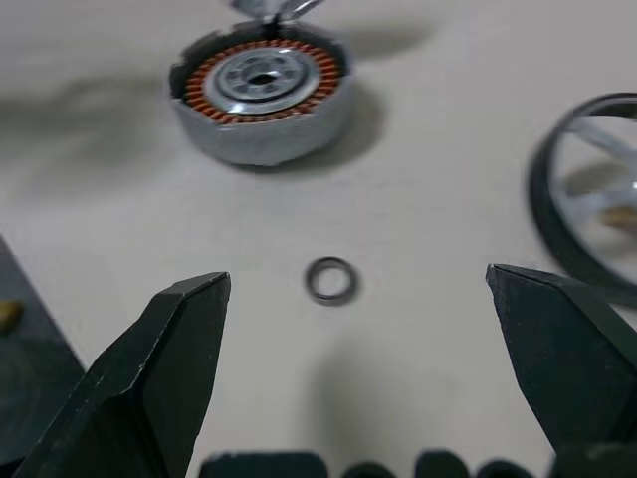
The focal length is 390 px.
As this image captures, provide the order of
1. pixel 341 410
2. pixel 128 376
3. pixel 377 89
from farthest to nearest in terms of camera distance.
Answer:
pixel 377 89
pixel 341 410
pixel 128 376

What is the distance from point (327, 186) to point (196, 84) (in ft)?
0.297

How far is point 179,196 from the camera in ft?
0.615

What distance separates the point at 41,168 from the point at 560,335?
23.8cm

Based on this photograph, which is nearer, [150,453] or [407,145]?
[150,453]

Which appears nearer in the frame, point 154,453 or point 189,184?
point 154,453

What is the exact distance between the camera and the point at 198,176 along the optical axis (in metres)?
0.194

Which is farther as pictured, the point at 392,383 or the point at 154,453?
the point at 392,383

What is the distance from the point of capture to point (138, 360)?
61 mm

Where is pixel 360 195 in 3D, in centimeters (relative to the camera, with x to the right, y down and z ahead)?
(2.1, -2.0, 18.0)

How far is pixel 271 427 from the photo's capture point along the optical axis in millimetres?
127

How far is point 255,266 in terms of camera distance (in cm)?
16.3

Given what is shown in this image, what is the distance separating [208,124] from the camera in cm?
17.8

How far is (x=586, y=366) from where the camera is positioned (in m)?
0.067

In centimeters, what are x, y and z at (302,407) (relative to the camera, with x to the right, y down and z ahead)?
(-0.4, 5.6, 13.0)

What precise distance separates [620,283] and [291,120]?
14.0 centimetres

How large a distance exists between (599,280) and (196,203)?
0.168 metres

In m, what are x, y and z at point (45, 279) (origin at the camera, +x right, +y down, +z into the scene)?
(-0.117, 0.017, 0.167)

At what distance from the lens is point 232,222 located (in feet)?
0.580

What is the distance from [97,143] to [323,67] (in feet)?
0.424

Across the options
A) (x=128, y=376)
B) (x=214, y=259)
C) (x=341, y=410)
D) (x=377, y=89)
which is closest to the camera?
(x=128, y=376)

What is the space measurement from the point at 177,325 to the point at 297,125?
0.417 ft

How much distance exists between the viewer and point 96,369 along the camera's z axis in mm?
60
